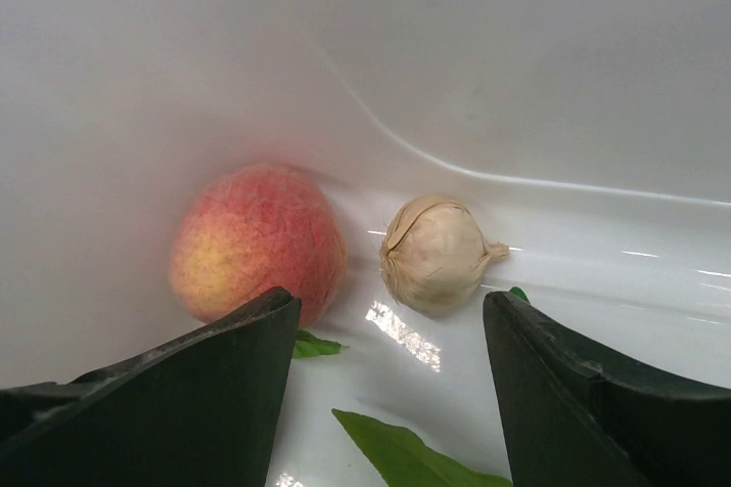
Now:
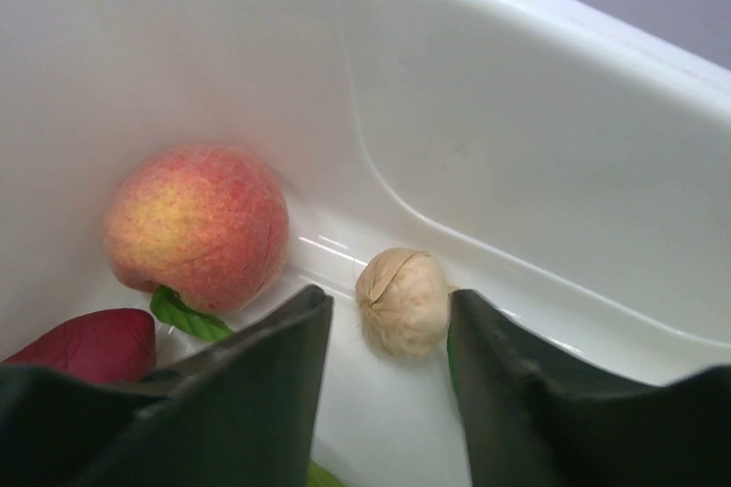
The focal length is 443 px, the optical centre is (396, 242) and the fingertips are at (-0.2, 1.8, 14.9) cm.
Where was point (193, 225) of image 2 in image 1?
[236, 262]
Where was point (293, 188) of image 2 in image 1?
[337, 182]
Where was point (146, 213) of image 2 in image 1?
[193, 264]
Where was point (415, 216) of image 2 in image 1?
[464, 174]
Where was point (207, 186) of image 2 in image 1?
[235, 220]
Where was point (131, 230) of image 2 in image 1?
[187, 284]
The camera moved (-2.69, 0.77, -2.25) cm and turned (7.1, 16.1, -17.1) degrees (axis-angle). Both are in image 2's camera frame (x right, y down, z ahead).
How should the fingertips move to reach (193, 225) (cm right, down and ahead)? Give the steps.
Match in image 1: (236, 262)
Lens distortion: small
With the camera's turn undone = (236, 262) rotated by (-7.1, -16.1, 17.1) degrees = (67, 248)
Parallax in x = 67 - 193 = -126 px
Pixels from centre = 67 - 396 = -329 px
Depth = (focal length · move right - pixels from centre · move ahead) / parallax = (443 · (-2.69) - (-329) · (-2.25)) / (-126) = (-1191.67 - 740.25) / (-126) = -1931.92 / (-126) = 15.3 cm
Right of the camera = (x - centre x) · depth / focal length = (193 - 396) · 15.3 / 443 = -7.0 cm
Down from the camera = (y - centre y) · depth / focal length = (225 - 242) · 15.3 / 443 = -0.6 cm
Offset = (right, down, depth) - fingertips = (-7.0, -0.6, 15.3) - (-0.2, 1.8, 14.9) = (-6.8, -2.4, 0.4) cm
Between the fingers? no
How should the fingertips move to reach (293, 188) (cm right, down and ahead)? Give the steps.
Match in image 1: (337, 182)
Lens distortion: small
With the camera's turn undone = (337, 182) rotated by (-7.1, -16.1, 17.1) degrees = (219, 199)
Parallax in x = 219 - 293 = -74 px
Pixels from centre = 219 - 396 = -177 px
Depth = (focal length · move right - pixels from centre · move ahead) / parallax = (443 · (-2.69) - (-177) · (-2.25)) / (-74) = (-1191.67 - 398.25) / (-74) = -1589.92 / (-74) = 21.5 cm
Right of the camera = (x - centre x) · depth / focal length = (293 - 396) · 21.5 / 443 = -5.0 cm
Down from the camera = (y - centre y) · depth / focal length = (188 - 242) · 21.5 / 443 = -2.6 cm
Offset = (right, down, depth) - fingertips = (-5.0, -2.6, 21.5) - (-0.2, 1.8, 14.9) = (-4.8, -4.4, 6.6) cm
Between the fingers? no
